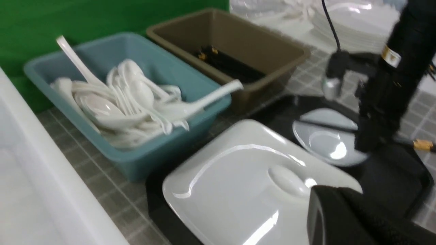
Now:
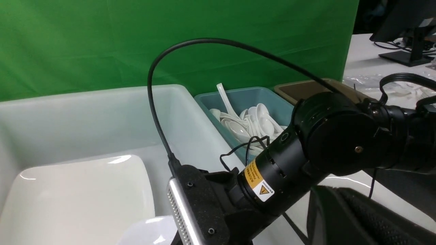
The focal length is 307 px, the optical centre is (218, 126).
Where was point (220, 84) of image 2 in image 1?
[61, 39]
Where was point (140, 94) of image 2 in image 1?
out of view
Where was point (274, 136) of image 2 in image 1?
[154, 109]
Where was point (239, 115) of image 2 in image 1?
[104, 79]
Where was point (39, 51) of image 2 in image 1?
out of view
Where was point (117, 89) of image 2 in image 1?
out of view
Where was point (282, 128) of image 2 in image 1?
[164, 89]
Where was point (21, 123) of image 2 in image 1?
out of view
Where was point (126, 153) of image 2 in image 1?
out of view
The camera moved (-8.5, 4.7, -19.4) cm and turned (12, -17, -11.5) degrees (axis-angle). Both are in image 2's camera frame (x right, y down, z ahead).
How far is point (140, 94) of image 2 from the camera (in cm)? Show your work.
Same point in image 1: out of view, so can't triangulate
Depth ≈ 68.1 cm
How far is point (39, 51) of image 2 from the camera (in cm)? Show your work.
Same point in image 1: out of view, so can't triangulate
Depth ≈ 60.3 cm
